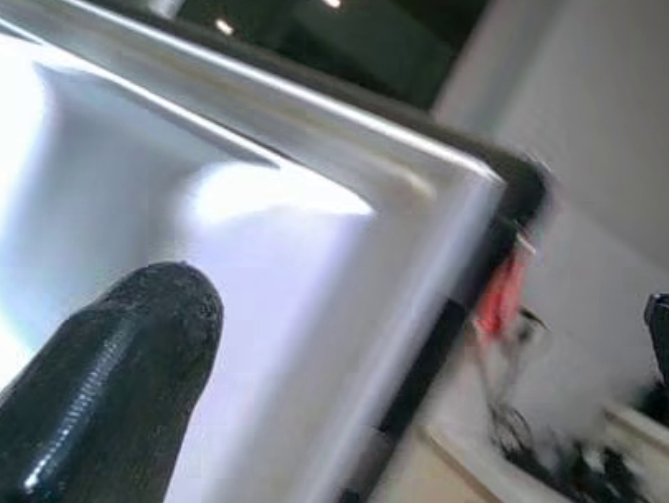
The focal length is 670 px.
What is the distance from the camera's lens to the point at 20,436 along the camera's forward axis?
0.195ft

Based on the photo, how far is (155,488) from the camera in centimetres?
8.1

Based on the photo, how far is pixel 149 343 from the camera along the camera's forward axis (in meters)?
0.076

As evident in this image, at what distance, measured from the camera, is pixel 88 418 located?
0.064 meters

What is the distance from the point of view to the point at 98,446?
0.064 metres

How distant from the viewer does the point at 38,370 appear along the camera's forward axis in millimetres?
70

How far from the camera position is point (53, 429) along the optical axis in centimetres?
6.0

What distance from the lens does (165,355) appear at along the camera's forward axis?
79 millimetres

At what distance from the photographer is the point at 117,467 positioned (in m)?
0.068
